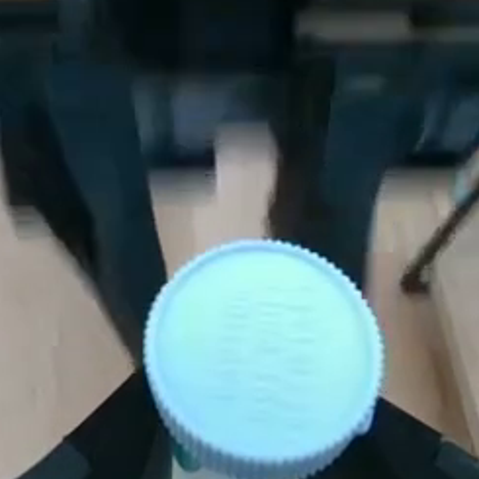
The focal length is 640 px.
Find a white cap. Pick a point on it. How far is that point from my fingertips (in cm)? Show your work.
Where the fingertips would meet: at (235, 389), depth ≈ 10.9 cm
White cap: at (262, 339), depth ≈ 7.1 cm
Ahead = object depth − fingertip depth = 7.1 − 10.9 = -3.8 cm
Right of the fingertips ≈ -0.1 cm
Down from the fingertips ≈ -1.2 cm
Straight-line distance = √(ahead² + right² + down²) = √((-3.8)² + (-0.1)² + (-1.2)²) = 4.0 cm
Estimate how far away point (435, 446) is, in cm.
7.5
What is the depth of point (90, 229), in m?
0.14
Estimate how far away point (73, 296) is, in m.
0.41
